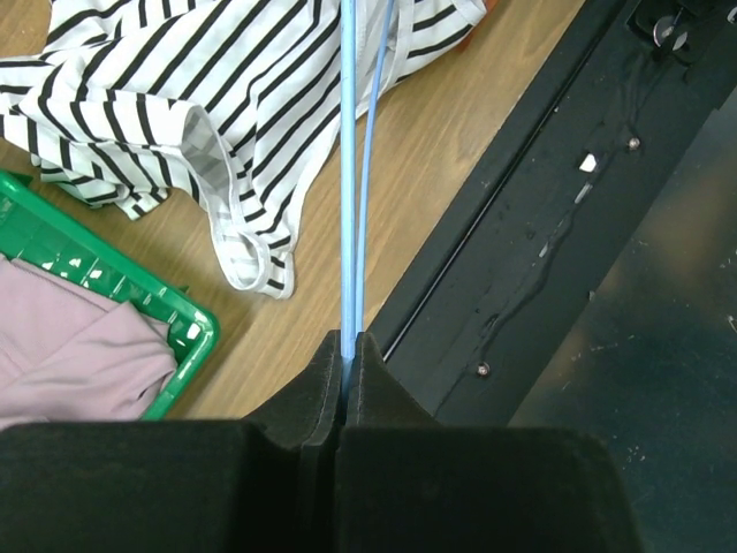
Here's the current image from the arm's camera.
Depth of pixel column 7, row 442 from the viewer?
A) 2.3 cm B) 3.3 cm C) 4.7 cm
B

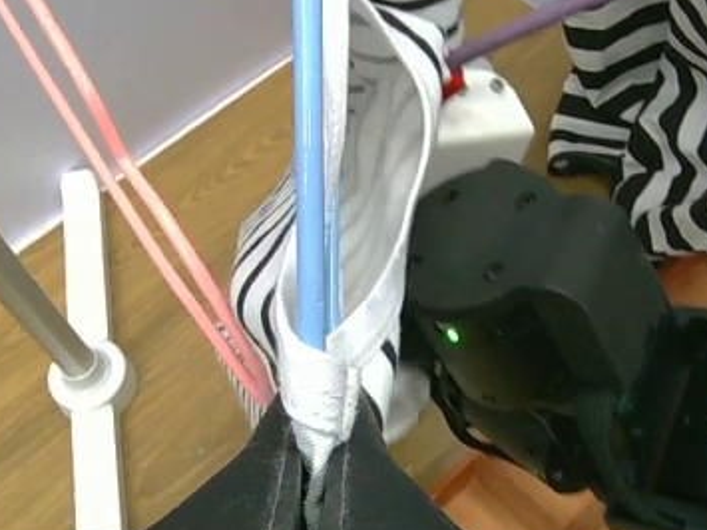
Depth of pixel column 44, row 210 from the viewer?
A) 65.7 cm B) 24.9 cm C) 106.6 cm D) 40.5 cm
A

